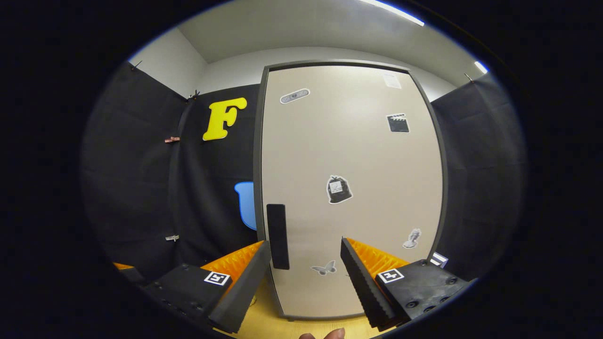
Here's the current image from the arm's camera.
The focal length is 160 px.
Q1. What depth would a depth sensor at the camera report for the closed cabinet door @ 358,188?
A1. About 9.2 inches

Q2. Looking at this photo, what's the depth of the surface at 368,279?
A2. About 2.5 inches

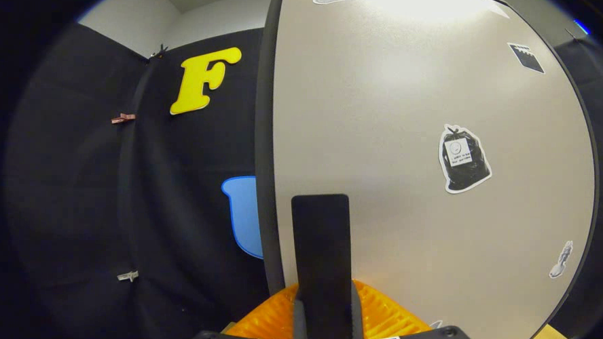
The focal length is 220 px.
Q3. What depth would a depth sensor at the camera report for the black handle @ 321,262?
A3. About 4.0 inches

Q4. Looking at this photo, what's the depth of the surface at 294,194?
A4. About 5.2 inches

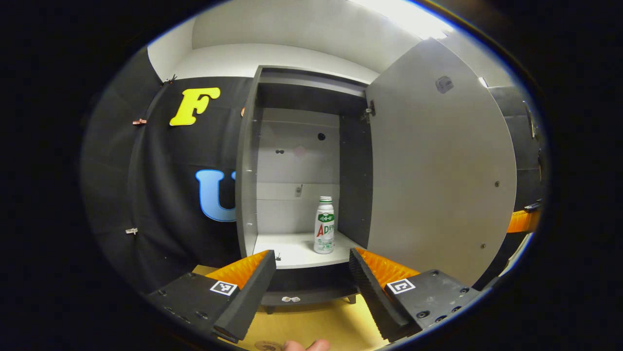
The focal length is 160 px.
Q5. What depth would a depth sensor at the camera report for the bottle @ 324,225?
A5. About 17.4 inches

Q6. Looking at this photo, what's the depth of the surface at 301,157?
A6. About 26.4 inches

